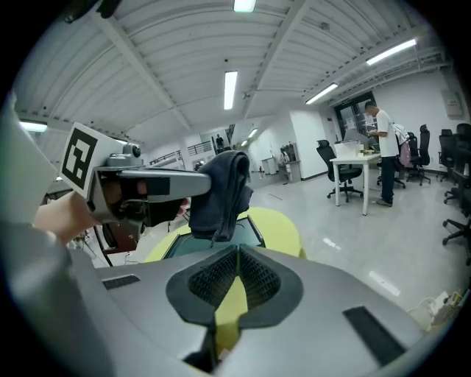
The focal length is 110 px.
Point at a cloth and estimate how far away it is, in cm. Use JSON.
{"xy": [216, 210], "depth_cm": 13.6}
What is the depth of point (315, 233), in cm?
115.8
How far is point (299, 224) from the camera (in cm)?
145.6
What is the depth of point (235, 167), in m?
0.136
